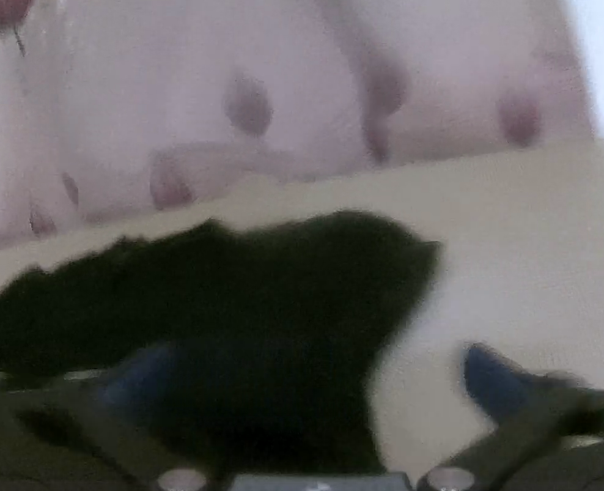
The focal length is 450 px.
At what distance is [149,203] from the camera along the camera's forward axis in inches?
23.09

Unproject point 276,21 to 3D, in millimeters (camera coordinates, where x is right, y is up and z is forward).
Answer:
(-29, 242, 453)

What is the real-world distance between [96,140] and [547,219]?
0.529 m

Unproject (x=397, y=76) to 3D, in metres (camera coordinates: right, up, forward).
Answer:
(0.095, 0.169, 0.429)

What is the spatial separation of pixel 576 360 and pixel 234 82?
44.3 cm

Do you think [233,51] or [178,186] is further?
[178,186]

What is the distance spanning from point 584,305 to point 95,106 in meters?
0.565

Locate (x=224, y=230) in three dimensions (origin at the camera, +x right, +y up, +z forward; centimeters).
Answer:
(-6.9, 1.3, 39.9)

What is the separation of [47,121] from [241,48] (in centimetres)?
29.6

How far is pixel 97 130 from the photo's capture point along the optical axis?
542 mm

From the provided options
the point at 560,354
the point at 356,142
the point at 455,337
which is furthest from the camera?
the point at 356,142

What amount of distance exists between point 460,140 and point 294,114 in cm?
18.5

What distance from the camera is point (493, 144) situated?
1.497 feet

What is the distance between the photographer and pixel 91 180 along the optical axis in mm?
579

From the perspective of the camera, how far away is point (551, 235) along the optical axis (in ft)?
0.940

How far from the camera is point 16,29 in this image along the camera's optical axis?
17.23 inches

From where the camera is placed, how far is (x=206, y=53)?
0.483 metres

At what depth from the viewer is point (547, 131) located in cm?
44.2

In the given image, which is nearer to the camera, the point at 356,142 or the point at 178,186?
the point at 356,142

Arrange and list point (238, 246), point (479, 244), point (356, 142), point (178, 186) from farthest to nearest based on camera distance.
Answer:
1. point (178, 186)
2. point (356, 142)
3. point (238, 246)
4. point (479, 244)

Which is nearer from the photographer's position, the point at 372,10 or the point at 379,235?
the point at 379,235

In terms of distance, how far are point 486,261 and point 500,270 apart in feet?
0.048

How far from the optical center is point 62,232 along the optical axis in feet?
2.106
